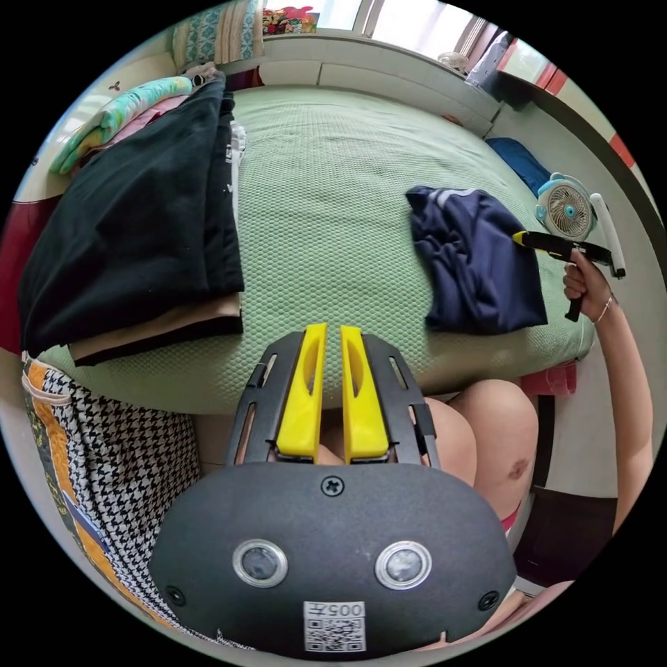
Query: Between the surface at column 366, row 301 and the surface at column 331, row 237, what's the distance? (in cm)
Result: Roughly 12.3cm
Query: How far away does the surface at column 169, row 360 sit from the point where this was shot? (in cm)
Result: Roughly 22.3cm
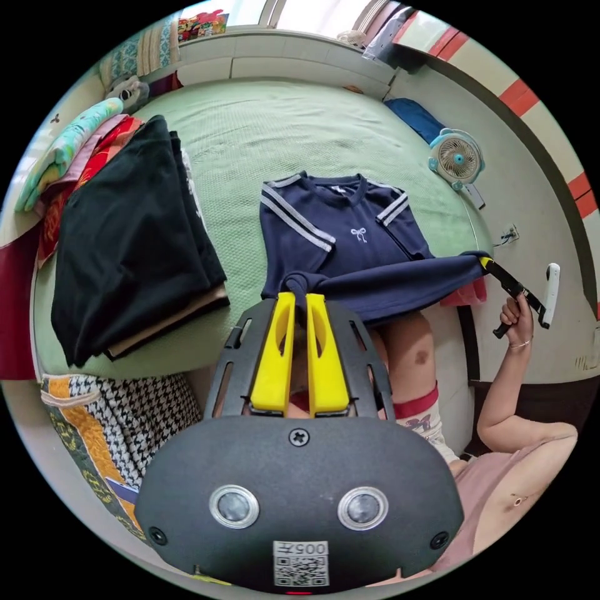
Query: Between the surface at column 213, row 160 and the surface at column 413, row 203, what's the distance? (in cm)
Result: Roughly 73.6cm
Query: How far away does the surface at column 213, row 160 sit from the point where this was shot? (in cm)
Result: Roughly 39.3cm
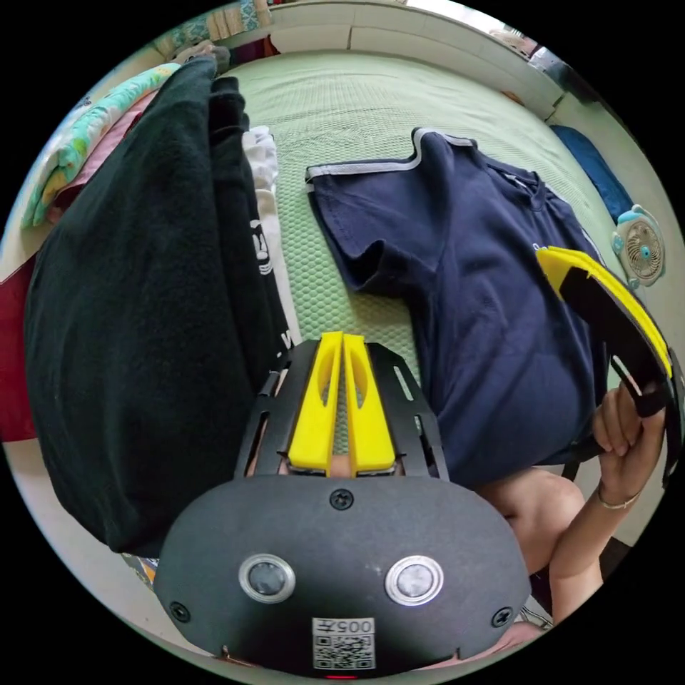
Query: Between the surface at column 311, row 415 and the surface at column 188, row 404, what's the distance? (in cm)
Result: Roughly 6.1cm
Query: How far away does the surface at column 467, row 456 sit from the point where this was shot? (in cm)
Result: Roughly 23.2cm
